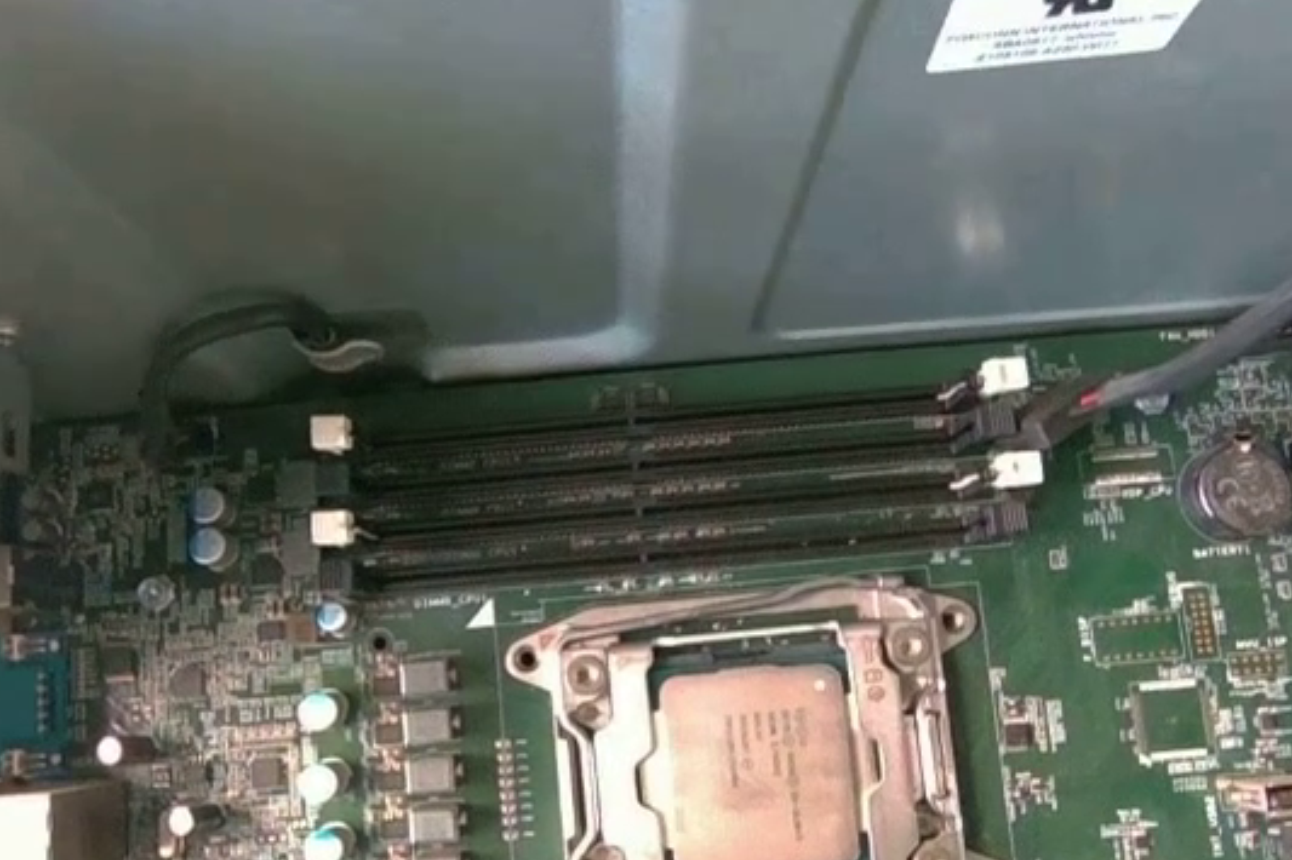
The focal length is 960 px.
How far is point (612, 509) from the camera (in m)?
0.211
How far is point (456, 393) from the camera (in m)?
0.218
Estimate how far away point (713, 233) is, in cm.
16.1
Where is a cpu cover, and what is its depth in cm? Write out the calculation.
Position in the image: (907, 703)
Edges: (557, 792), (953, 752)
Size in pixels = √((953 - 557)² + (792 - 752)²) = 398 px
Physical size ≈ 8.4 cm
Depth = focal length · physical size / size in pixels = 960 · 8.4 / 398 = 20.3 cm
